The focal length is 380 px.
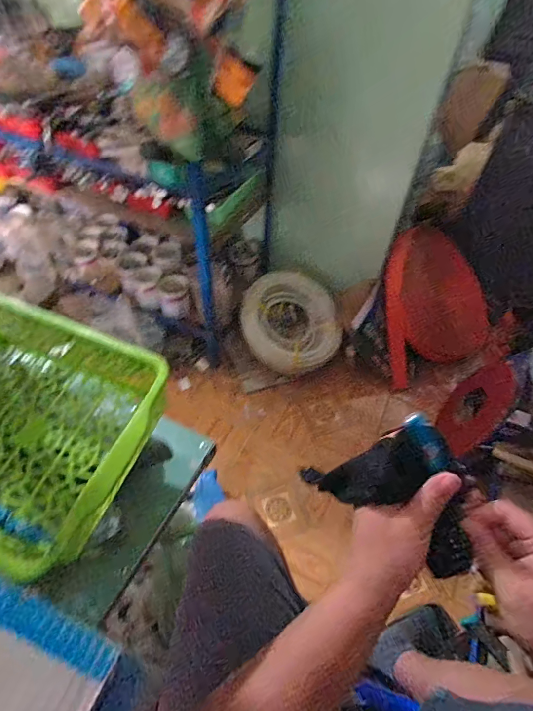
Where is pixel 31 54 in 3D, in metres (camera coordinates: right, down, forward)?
(-0.725, -0.928, 1.172)

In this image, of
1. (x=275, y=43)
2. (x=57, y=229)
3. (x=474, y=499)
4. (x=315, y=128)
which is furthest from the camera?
(x=57, y=229)

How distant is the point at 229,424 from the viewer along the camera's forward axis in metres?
1.295

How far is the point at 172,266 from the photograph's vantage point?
1.514 metres

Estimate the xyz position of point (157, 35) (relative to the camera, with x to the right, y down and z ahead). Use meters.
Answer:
(-0.190, -0.558, 0.664)

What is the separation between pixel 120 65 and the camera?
3.910 ft

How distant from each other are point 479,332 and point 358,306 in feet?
1.529

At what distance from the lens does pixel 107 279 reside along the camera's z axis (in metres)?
1.576

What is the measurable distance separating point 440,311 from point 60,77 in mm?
1572

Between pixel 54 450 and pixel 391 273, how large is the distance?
1.380 meters

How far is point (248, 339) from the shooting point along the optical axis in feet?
4.884

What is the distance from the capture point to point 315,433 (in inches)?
52.74

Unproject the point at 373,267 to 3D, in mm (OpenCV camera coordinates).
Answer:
(411, -335, 1455)

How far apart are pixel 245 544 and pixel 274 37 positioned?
1285 mm

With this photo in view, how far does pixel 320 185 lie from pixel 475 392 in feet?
2.903

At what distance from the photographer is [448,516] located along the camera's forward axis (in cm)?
34.4

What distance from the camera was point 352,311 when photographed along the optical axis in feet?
4.699

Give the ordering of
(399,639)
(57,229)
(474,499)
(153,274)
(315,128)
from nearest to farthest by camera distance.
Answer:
(474,499), (399,639), (315,128), (153,274), (57,229)

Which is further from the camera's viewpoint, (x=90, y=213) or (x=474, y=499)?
(x=90, y=213)

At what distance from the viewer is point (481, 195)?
5.541 ft

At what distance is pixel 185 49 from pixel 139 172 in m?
0.355

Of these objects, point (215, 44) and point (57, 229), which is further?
point (57, 229)
